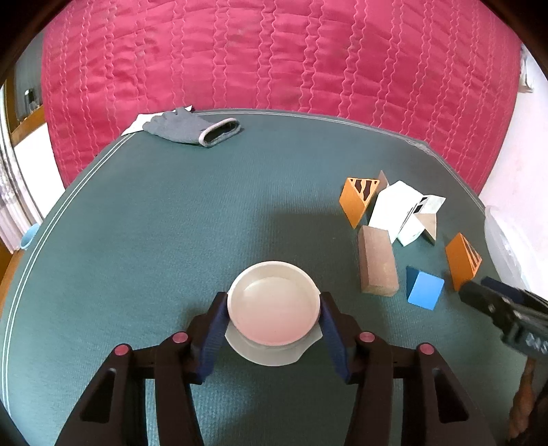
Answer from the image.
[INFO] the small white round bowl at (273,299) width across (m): 0.048
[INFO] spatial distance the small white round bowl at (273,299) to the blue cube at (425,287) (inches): 4.8
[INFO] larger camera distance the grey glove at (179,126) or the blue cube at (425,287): grey glove
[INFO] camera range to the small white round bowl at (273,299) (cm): 11.1
